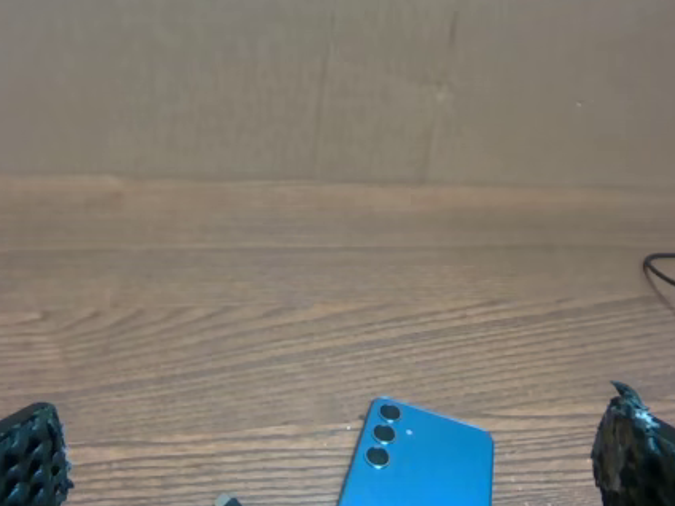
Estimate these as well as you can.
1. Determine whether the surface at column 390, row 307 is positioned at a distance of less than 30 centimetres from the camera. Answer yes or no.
No
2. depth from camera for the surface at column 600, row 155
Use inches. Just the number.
28.3
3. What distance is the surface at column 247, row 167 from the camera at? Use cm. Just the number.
60.8
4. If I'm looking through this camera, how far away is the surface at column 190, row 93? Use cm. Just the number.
55.3
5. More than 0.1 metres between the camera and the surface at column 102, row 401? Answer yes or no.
Yes
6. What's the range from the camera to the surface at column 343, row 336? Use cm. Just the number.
38.4
